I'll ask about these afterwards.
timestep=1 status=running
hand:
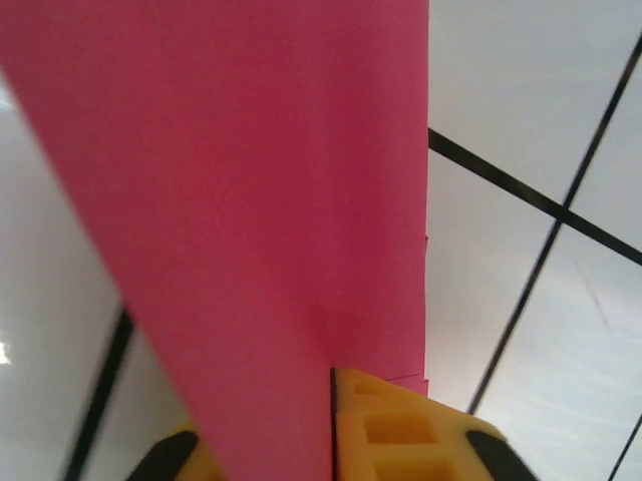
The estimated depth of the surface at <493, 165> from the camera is 3.9 inches.
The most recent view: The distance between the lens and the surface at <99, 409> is 3.0 inches.
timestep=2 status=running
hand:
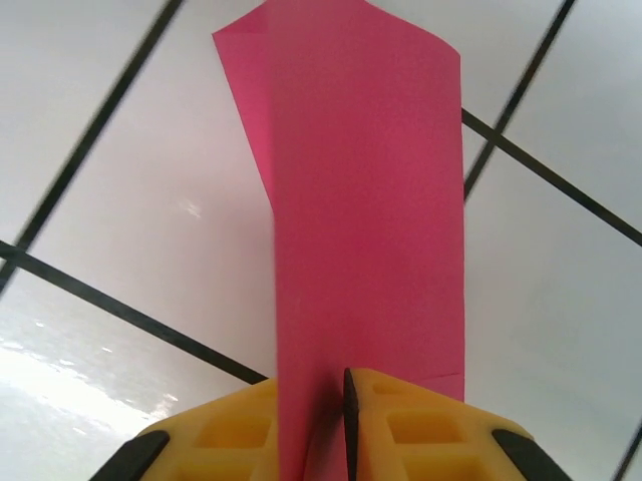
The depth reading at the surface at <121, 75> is 4.2 inches.
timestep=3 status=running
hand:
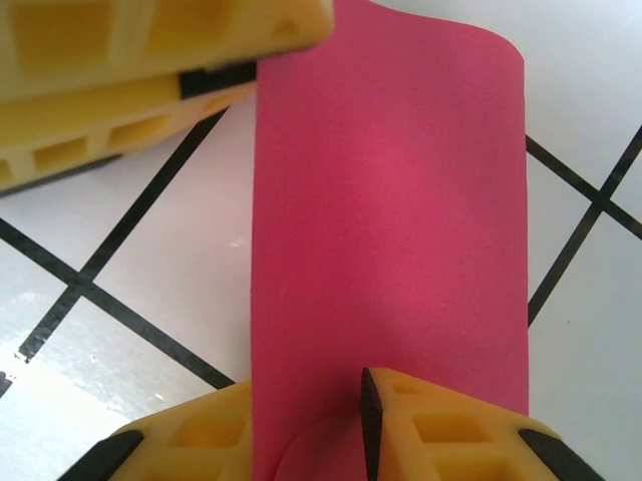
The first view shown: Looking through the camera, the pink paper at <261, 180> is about 3.1 inches away.
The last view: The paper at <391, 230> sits 3.9 inches from the camera.
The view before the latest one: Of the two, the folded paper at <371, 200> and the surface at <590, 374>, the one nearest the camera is the folded paper at <371, 200>.
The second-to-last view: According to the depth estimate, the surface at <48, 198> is 4.1 inches from the camera.
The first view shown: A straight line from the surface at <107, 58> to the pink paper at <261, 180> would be 1.3 inches long.
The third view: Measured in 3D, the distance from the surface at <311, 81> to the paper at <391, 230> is 1.6 inches.
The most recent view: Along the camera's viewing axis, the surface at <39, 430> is 3.7 inches out.
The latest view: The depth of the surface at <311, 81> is 3.8 inches.
